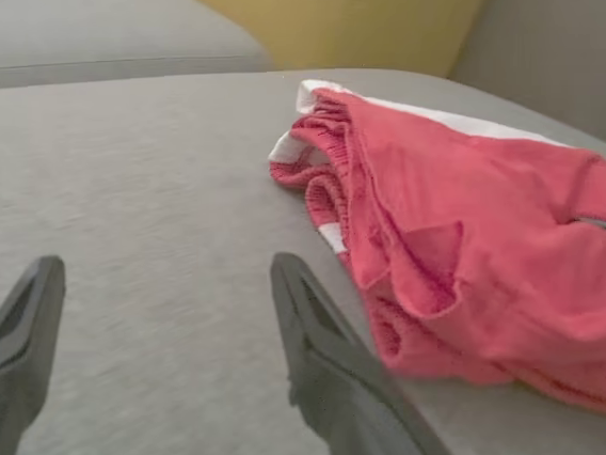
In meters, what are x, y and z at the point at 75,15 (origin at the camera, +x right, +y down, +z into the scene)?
(-0.242, -0.233, 0.527)

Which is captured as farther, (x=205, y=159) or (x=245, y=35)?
(x=245, y=35)

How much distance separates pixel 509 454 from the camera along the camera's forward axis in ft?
0.564

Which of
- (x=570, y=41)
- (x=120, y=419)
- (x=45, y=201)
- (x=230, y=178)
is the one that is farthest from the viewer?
(x=570, y=41)

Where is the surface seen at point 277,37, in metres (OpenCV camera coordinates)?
(-0.035, -0.267, 0.751)

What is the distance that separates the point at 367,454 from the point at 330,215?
0.163 meters

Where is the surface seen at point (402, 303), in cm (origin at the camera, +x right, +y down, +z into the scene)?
(2.9, 2.3, 17.3)

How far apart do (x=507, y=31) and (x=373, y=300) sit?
783mm

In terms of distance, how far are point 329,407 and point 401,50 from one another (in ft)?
2.513

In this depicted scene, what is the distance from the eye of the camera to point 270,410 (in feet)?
0.491

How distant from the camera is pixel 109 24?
21.39 inches

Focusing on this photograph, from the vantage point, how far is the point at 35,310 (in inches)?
3.06

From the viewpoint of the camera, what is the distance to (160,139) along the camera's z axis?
0.873 ft

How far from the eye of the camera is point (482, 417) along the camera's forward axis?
0.589ft

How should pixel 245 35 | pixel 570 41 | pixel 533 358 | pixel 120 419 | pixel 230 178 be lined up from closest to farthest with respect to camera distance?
pixel 120 419 → pixel 533 358 → pixel 230 178 → pixel 245 35 → pixel 570 41

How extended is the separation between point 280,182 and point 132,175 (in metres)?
0.069

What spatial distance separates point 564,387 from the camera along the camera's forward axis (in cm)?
19.1

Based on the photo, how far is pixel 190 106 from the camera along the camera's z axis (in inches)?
12.69

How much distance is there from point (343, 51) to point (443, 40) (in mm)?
191

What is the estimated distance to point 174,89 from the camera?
0.350m

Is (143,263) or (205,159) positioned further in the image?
(205,159)

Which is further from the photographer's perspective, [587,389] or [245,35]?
[245,35]

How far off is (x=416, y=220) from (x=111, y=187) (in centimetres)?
12.1
